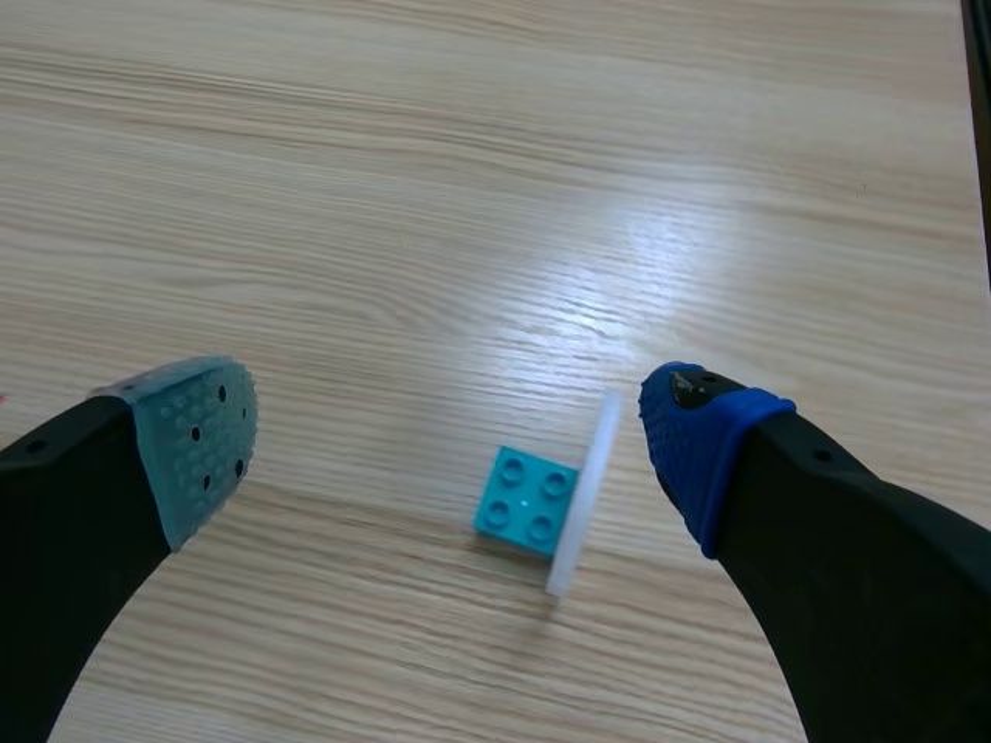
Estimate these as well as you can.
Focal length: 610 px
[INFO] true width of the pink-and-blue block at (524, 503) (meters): 0.03
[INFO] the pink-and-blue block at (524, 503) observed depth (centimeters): 22
